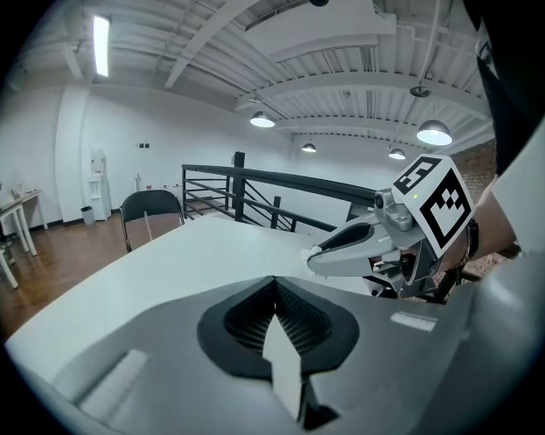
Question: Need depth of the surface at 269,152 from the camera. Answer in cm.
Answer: Its depth is about 471.8 centimeters.

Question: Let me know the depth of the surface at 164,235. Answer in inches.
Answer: 14.3 inches from the camera.

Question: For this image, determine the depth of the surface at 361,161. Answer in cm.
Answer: About 414.6 centimeters from the camera.

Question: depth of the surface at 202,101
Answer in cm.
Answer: Roughly 244.3 centimeters.

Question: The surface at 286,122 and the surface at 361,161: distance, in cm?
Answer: I'd say 307.3 centimeters.

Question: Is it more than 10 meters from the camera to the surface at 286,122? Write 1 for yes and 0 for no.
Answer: 0

